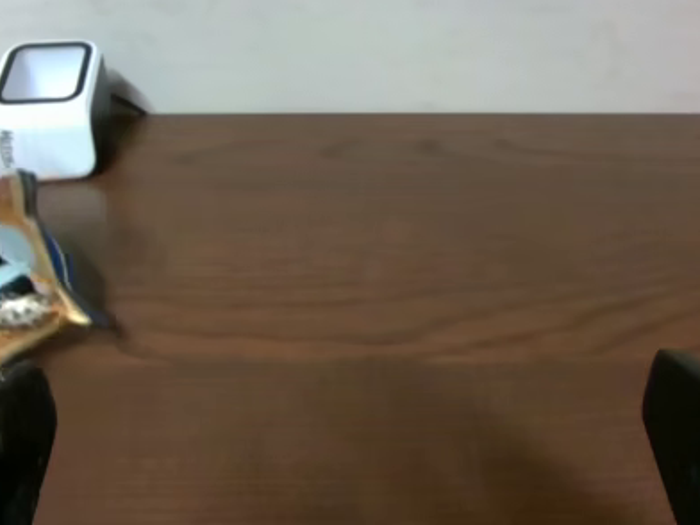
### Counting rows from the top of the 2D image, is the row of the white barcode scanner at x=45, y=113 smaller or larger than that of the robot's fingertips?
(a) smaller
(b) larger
(a) smaller

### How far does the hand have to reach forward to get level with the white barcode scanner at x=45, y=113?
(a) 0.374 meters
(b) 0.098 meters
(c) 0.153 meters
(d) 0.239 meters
(a) 0.374 meters

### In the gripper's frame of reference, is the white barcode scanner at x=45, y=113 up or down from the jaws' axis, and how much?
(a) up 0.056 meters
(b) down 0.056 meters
(b) down 0.056 meters

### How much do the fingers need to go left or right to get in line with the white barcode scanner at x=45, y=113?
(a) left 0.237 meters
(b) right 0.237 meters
(a) left 0.237 meters

